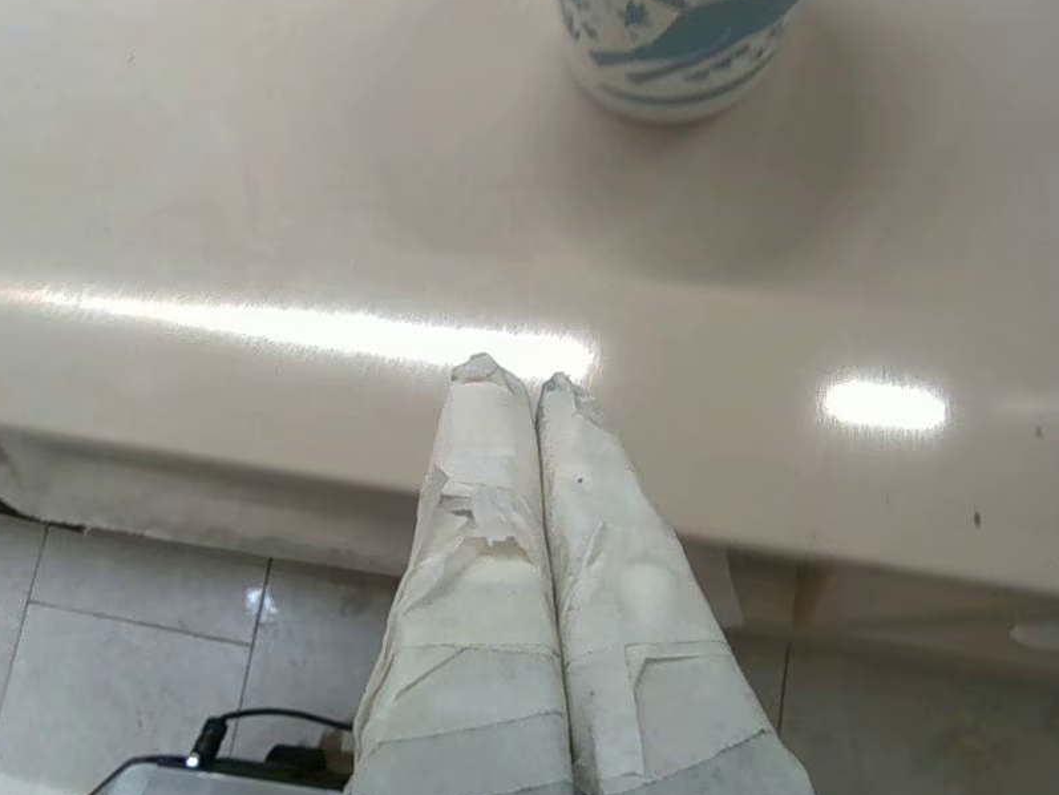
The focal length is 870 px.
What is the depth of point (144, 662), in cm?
114.3
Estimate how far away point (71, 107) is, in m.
0.22
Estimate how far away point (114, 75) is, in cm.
22.9
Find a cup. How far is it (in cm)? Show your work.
Position in the image: (670, 44)
Endpoints: (564, 52), (775, 52)
Size in the image = 775 - 564 = 211 px
Physical size ~ 4.8 cm
Distance = focal length * physical size / size in the image = 870 * 4.8 / 211 = 19.8 cm
